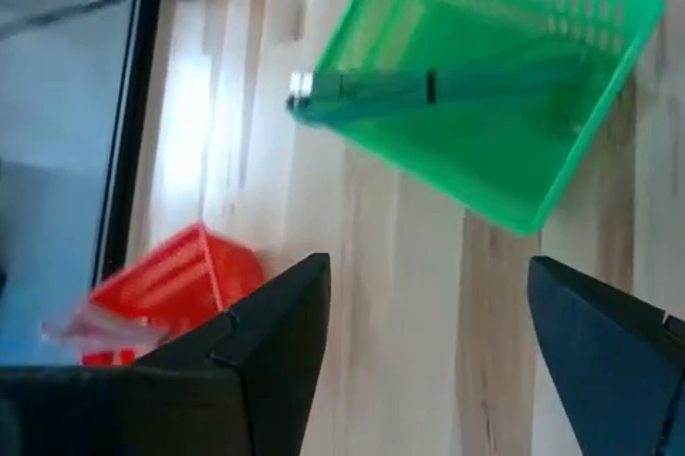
gripper lateral delta to the red basket at pixel <196, 273> (mm; use signs: + is right): -150
the green plastic basket at pixel <459, 9> lateral offset (mm; use signs: + is right): 33
fingertips to the red basket at pixel <196, 273> along approach axis (mm): 199
fingertip plane to the green plastic basket at pixel <459, 9> (mm): 207
the green plastic basket at pixel <459, 9> offset above or below gripper aim (wrist camera) (mm; count up as positive): 72
